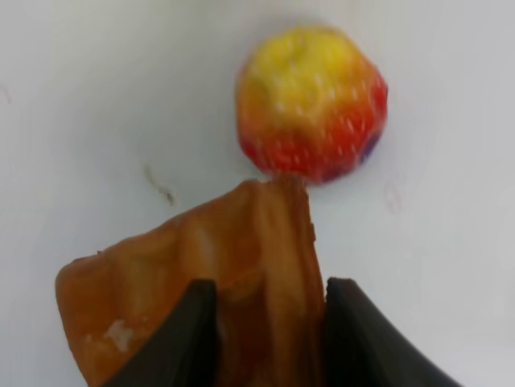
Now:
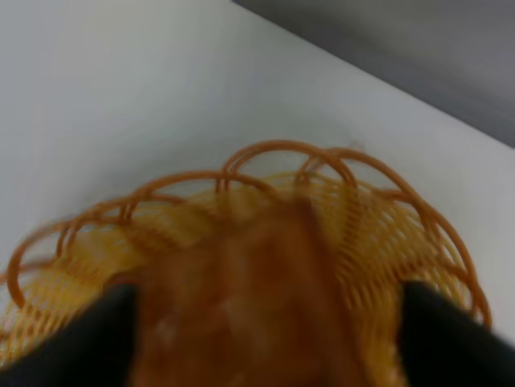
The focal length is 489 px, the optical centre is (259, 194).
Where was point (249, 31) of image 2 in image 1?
out of view
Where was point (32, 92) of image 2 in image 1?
out of view
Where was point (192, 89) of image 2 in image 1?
out of view
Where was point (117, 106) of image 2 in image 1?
out of view
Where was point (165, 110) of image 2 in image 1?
out of view
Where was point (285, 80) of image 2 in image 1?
out of view
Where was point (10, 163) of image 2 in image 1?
out of view
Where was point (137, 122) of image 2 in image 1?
out of view
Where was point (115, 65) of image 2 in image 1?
out of view
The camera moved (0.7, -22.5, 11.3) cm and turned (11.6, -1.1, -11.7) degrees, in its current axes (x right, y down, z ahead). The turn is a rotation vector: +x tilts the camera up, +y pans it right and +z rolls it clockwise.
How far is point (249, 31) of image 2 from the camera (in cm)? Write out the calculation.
In image 1: out of view, so can't triangulate
Depth by eye ≈ 22.7 cm
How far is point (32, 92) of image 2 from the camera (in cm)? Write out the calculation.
In image 1: out of view, so can't triangulate
Depth by eye ≈ 23.6 cm
